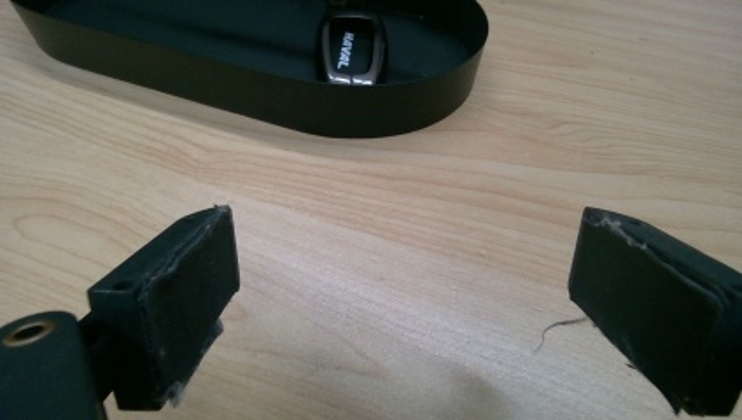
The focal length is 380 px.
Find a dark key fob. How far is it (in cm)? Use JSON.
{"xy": [350, 34], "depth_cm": 22.1}
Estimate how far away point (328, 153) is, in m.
0.183
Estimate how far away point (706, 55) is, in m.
0.268
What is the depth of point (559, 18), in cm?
29.8
